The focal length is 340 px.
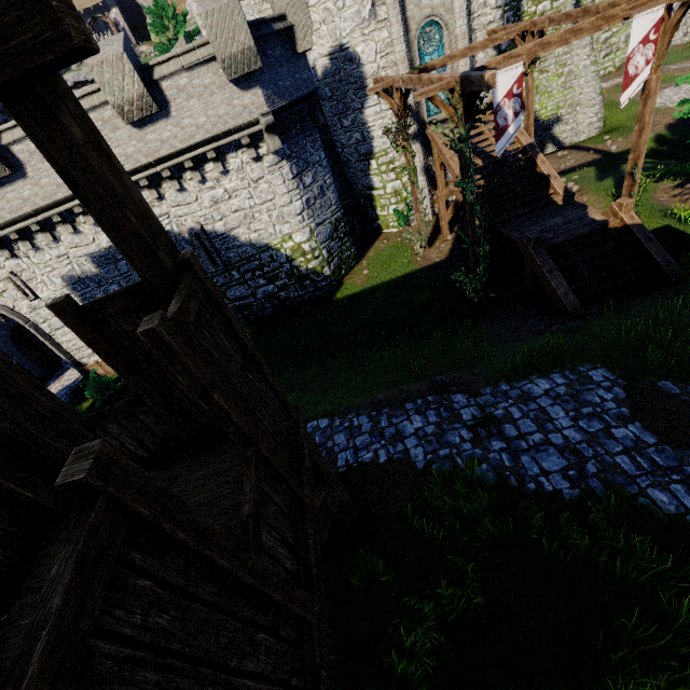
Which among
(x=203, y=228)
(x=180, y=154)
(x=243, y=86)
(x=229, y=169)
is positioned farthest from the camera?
(x=203, y=228)

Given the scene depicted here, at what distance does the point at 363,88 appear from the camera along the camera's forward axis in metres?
17.1

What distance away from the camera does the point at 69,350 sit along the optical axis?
60.0ft

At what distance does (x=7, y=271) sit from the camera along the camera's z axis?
1545cm

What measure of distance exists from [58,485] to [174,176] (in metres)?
16.2

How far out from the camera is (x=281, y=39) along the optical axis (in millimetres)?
13148

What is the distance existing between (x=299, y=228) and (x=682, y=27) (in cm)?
3610

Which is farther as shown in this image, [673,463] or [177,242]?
[177,242]

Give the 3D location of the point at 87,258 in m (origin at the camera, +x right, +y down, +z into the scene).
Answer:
(-11.72, -3.95, 15.72)

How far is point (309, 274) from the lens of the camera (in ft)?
59.2

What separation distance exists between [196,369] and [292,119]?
1602 centimetres

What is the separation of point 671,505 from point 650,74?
12150 mm

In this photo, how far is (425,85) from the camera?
36.7ft

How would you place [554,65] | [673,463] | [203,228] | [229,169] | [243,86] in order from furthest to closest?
[554,65]
[203,228]
[229,169]
[243,86]
[673,463]

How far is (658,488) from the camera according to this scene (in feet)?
16.8

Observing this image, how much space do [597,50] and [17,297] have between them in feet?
139

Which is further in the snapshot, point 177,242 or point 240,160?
point 177,242

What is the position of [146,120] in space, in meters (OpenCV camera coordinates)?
(-7.34, -8.29, 12.73)

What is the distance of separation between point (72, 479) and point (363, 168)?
21743 millimetres

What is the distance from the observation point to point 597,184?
51.1ft

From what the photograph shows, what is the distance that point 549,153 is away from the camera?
72.4ft

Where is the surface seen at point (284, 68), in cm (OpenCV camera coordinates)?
(-237, -1078, 1345)

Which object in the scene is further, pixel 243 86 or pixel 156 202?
pixel 156 202
